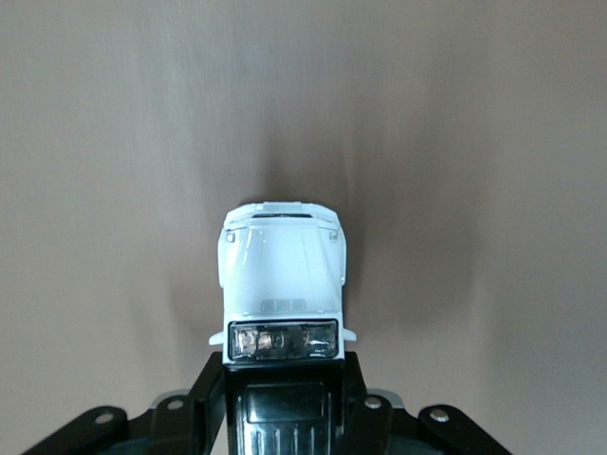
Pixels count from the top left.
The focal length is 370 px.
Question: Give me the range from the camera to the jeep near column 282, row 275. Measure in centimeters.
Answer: 14.1 centimeters

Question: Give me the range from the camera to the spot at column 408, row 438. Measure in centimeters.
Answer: 10.5 centimeters

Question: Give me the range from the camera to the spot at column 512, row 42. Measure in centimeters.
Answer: 14.9 centimeters

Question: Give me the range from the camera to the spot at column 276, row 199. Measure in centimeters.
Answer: 16.0 centimeters

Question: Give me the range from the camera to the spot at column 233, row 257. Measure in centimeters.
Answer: 14.1 centimeters

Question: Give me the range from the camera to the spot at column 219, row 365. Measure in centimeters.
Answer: 14.6 centimeters

